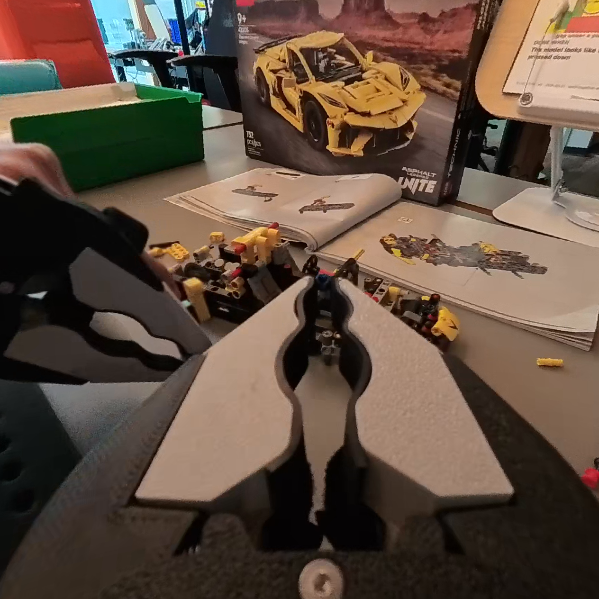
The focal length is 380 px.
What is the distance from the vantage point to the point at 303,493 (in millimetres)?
192

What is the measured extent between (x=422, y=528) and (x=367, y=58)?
56.2cm

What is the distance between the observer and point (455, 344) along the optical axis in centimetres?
28.2

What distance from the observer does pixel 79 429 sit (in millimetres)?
235

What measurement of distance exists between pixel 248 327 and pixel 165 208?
0.467 meters

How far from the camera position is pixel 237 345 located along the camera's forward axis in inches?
3.94

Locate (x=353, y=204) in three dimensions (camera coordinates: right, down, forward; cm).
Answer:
(6.8, -11.3, 46.3)

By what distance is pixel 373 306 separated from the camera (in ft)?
0.372

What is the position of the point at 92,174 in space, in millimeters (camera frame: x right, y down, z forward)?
(-295, -179, 591)

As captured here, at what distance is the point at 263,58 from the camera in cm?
61.0

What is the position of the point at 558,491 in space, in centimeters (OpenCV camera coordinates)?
(4.4, 3.2, 5.9)

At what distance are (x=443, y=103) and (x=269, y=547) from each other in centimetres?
48.5

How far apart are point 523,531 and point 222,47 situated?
6.147ft

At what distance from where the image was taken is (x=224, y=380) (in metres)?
0.089

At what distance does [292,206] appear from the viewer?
0.495 metres

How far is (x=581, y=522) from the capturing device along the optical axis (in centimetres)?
5.5
